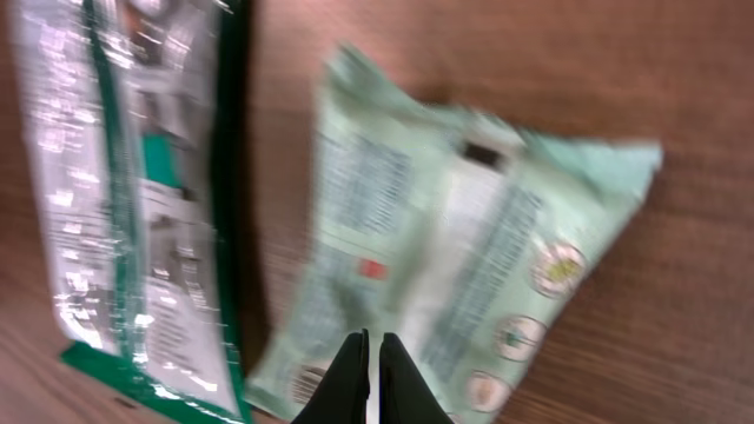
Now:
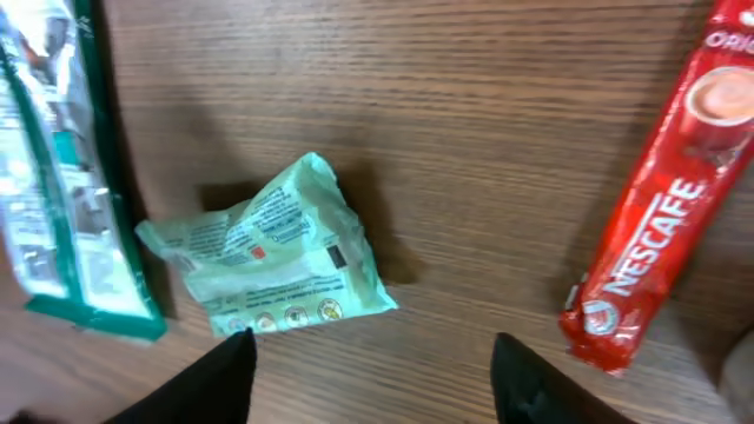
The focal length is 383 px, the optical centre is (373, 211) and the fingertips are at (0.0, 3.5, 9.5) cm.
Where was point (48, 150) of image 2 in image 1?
[128, 155]
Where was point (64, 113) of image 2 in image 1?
[168, 110]
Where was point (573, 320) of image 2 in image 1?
out of view
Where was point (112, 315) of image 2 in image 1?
[176, 395]
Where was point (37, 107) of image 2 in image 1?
[124, 96]
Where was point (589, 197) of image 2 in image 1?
out of view
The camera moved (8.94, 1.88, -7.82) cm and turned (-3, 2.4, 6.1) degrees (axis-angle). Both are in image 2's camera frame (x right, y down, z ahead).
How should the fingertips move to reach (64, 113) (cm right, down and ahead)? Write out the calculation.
In image 1: (168, 110)
Lens distortion: small
With the camera's turn undone = (168, 110) rotated by (3, -2.4, -6.1) degrees = (133, 110)
Parallax in x = 133 − 64 = 69 px
Pixels from centre = 133 − 373 = -240 px
Depth = (focal length × move right − pixels from centre × move ahead) / parallax = (383 × 8.94 − (-240) × (-7.82)) / 69 = (3424.02 − 1876.8) / 69 = 1547.22 / 69 = 22.4 cm
Right of the camera ≈ -18.3 cm
Down from the camera ≈ -5.8 cm
Offset = (right, down, depth) − fingertips = (-18.3, -5.8, 22.4) − (0.0, 3.5, 9.5) = (-18.3, -9.3, 12.9) cm
Between the fingers? no
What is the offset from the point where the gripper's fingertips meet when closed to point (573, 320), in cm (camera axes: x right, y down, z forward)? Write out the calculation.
In image 1: out of view, so can't triangulate
Depth ≈ 14.9 cm
Right of the camera = (x − centre x) × depth / focal length = (573 − 373) × 14.9 / 383 = 7.8 cm
Down from the camera = (y − centre y) × depth / focal length = (320 − 211) × 14.9 / 383 = 4.2 cm
Offset = (right, down, depth) − fingertips = (7.8, 4.2, 14.9) − (0.0, 3.5, 9.5) = (7.8, 0.7, 5.4) cm
Between the fingers? no
